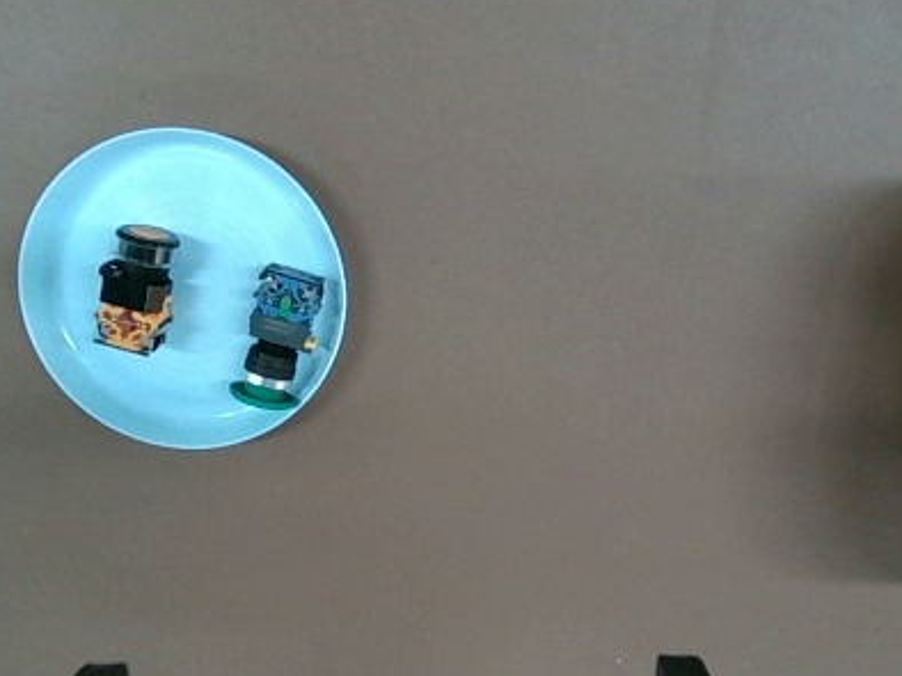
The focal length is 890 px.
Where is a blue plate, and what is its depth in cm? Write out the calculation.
Location: (236, 214)
Edge pixels: (72, 398), (292, 177)
Size in pixels = sqrt((292 - 72)^2 + (398 - 177)^2) = 312 px
Real size ≈ 18.6 cm
Depth = focal length * real size / size in pixels = 890 * 18.6 / 312 = 53.1 cm
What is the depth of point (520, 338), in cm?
53.0
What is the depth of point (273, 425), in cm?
52.1
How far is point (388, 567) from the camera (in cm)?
56.7
